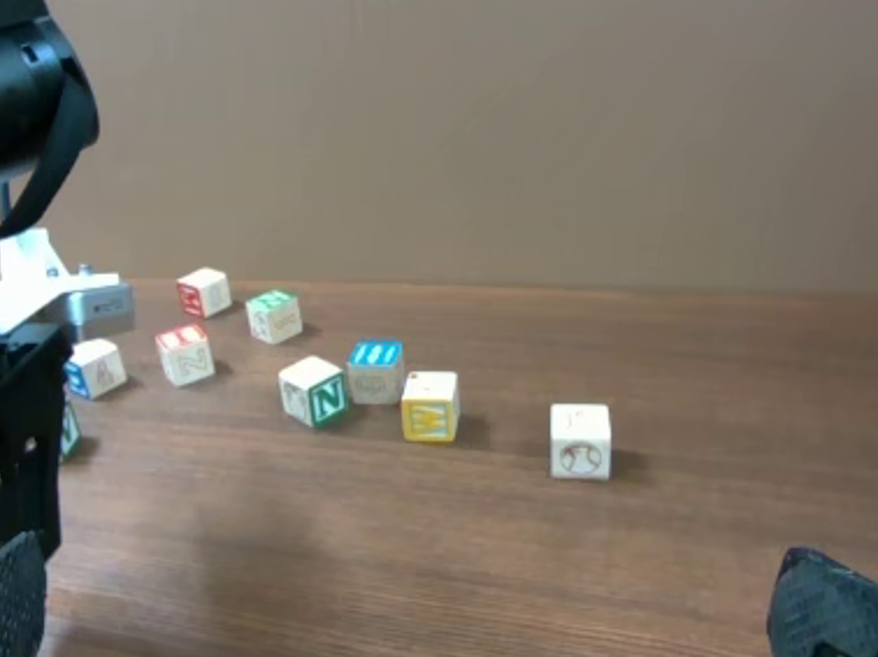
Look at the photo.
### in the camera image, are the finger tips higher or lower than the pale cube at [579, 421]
Lower.

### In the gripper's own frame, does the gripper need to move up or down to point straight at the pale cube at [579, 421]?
down

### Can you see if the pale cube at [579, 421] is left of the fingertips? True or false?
False.

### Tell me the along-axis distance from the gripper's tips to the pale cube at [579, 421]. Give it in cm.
26.6

